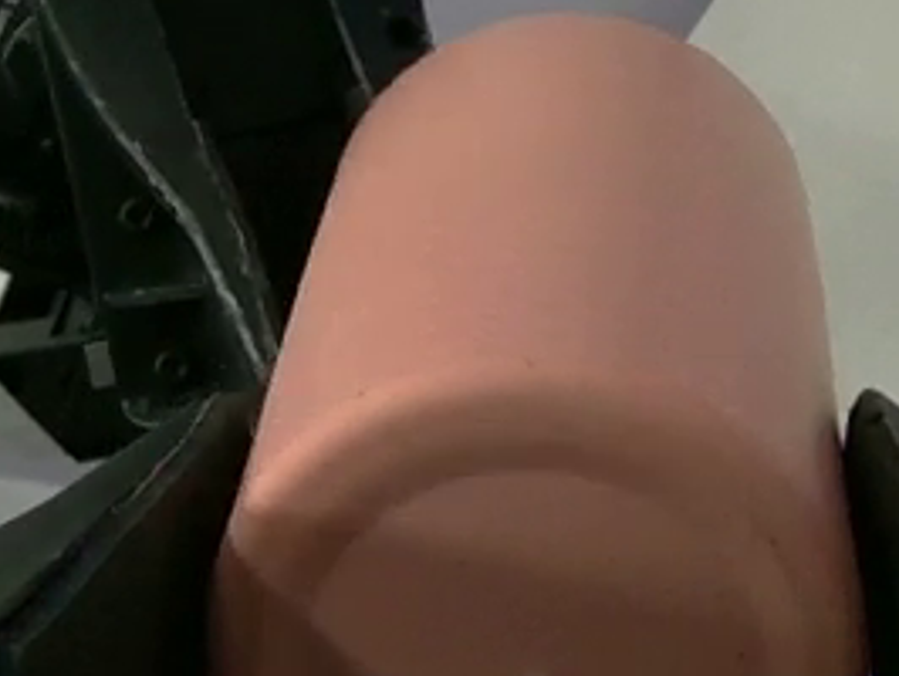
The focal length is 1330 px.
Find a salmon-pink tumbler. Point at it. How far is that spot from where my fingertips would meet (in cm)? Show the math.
Where the fingertips would meet: pixel (541, 387), depth: about 14.9 cm
Salmon-pink tumbler: pixel (539, 630), depth: about 10.8 cm
Ahead = object depth - fingertip depth = 10.8 - 14.9 = -4.1 cm
Right of the fingertips: about 0.0 cm
Down from the fingertips: about 1.5 cm
Straight-line distance = sqrt(ahead^2 + right^2 + down^2) = sqrt((-4.1)^2 + 0.0^2 + 1.5^2) = 4.4 cm
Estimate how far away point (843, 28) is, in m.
0.672
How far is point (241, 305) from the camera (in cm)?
21.7
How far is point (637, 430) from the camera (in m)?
0.104
